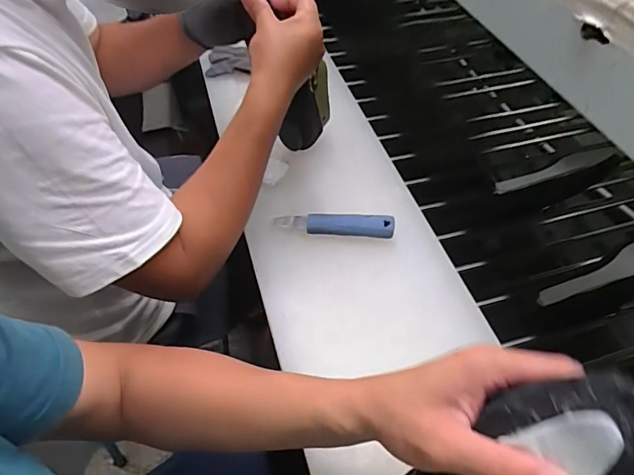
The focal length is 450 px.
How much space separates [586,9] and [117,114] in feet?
1.368

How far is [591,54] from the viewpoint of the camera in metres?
0.359

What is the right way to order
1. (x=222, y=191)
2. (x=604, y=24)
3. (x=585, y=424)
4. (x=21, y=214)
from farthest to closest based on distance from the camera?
(x=222, y=191) > (x=21, y=214) > (x=604, y=24) > (x=585, y=424)

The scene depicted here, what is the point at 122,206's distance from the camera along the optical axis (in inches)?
16.37

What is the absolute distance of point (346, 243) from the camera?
0.588 meters

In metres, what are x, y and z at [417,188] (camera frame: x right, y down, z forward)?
(0.174, -0.082, 0.768)

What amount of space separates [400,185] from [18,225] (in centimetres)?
46.6

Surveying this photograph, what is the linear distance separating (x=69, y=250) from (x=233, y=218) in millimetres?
175

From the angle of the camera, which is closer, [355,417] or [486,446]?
[486,446]

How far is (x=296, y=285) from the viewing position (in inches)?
21.95

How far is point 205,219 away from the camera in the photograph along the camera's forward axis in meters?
0.524

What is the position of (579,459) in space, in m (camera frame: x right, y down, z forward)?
(0.131, 0.110, 0.207)

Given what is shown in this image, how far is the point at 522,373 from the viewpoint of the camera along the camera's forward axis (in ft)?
0.815

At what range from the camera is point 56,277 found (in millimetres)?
405

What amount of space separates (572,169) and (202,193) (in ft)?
1.756

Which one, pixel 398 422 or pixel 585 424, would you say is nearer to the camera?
pixel 585 424

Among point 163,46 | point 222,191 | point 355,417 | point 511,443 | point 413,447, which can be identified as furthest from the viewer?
point 163,46

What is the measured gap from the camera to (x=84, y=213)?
0.397 meters

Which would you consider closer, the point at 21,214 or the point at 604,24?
the point at 604,24

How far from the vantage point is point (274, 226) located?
60.3cm

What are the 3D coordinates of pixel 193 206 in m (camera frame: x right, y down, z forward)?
(-0.137, -0.032, 0.524)

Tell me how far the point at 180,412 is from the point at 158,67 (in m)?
0.531

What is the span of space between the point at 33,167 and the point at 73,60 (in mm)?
107
